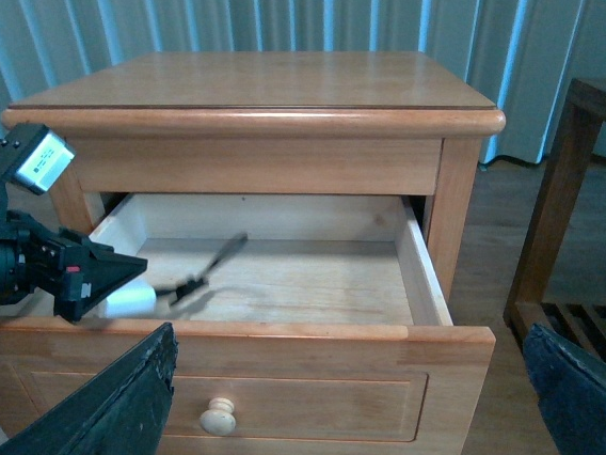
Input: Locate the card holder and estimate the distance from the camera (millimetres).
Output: The camera can't see the card holder from here.
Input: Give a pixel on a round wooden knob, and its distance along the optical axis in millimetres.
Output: (219, 414), 290 millimetres
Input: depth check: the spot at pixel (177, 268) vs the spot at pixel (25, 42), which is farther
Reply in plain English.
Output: Seen from the camera, of the spot at pixel (177, 268) and the spot at pixel (25, 42) the further one is the spot at pixel (25, 42).
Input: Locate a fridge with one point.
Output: I can't see the fridge here.
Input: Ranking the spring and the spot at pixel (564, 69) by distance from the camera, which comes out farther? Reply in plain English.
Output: I can't spot any spring.
